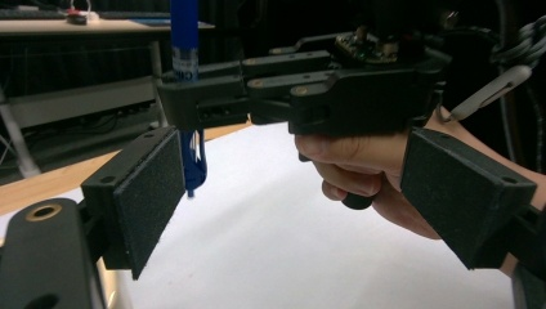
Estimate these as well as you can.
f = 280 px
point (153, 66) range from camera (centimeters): 174.2
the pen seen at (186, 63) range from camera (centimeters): 13.0
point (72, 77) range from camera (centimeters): 179.0
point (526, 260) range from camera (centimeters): 6.7
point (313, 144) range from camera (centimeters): 13.4
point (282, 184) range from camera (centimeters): 41.7
